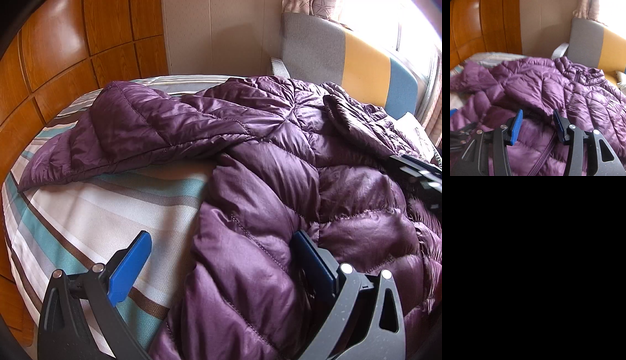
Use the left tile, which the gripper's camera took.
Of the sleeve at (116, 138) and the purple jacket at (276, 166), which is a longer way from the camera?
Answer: the sleeve
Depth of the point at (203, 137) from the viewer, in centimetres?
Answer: roughly 13.6 centimetres
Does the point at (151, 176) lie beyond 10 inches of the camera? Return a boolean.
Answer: false
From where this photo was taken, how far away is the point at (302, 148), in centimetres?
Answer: roughly 13.3 centimetres
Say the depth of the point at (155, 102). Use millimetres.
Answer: roughly 151 millimetres
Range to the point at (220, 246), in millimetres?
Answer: roughly 80 millimetres
